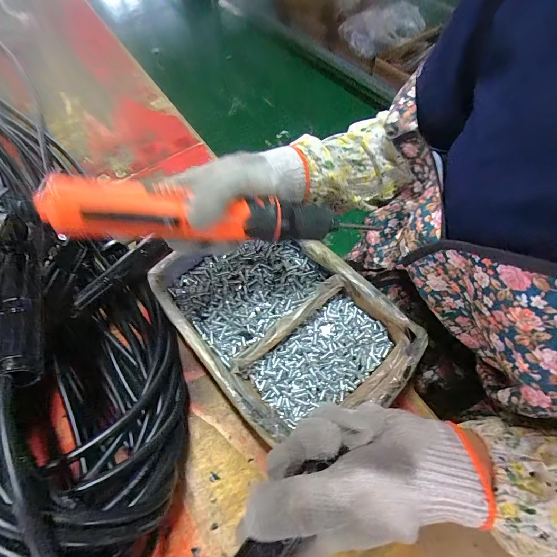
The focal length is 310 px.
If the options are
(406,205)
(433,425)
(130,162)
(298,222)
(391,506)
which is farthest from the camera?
(130,162)

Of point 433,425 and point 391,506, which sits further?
point 433,425

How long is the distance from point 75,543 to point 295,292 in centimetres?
26.1

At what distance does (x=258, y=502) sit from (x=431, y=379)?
0.21 meters

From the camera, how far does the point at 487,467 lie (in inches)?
7.50

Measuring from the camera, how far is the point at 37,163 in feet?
1.57

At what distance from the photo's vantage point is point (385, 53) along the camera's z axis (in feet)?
5.24

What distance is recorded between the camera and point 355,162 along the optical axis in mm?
320

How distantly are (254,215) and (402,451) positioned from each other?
20.0 centimetres

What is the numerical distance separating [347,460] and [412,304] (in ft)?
0.64

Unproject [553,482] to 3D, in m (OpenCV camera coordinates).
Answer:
(0.164, 0.122, 0.186)

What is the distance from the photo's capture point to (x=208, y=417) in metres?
0.32

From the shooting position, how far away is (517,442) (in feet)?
0.66

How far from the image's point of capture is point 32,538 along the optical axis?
0.558ft

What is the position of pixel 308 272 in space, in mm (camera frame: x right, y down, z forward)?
(36, -7, 369)

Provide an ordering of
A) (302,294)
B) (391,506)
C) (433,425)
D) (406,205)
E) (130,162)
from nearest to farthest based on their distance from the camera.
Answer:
(391,506) < (433,425) < (406,205) < (302,294) < (130,162)

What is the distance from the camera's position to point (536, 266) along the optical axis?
16.2 cm

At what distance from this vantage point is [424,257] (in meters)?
0.24

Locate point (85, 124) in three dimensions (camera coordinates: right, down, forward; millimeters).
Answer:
(-336, -267, 539)

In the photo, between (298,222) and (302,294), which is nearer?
(298,222)

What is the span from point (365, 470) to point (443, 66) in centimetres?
30.5

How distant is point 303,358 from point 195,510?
0.17 m

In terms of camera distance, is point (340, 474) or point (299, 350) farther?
point (299, 350)
